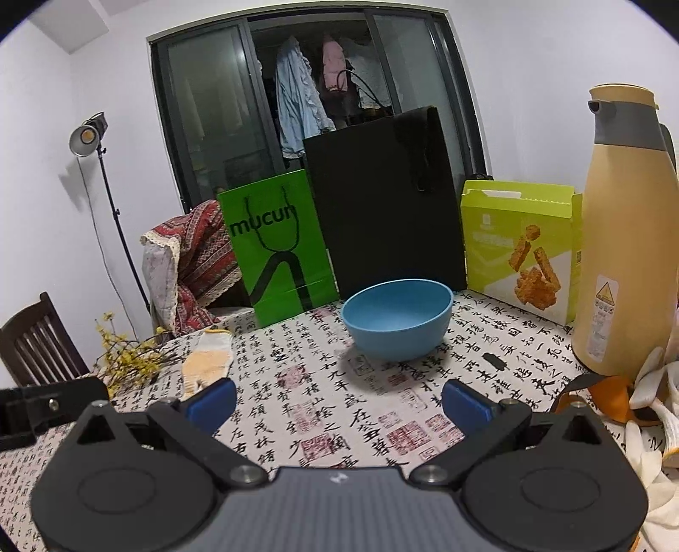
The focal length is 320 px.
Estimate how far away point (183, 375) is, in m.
0.466
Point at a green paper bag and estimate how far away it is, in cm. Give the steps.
Position in the image: (270, 217)
Edges: (237, 260), (322, 236)
Span in pixels = sqrt((322 - 237)^2 + (260 - 236)^2) = 88 px
Real span ≈ 16.6 cm
Distance from the camera = focal length * real span / span in pixels = 320 * 16.6 / 88 = 60.4 cm
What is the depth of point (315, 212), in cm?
57.8
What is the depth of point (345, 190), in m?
0.543
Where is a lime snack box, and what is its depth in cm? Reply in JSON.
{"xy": [522, 229], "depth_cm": 38.8}
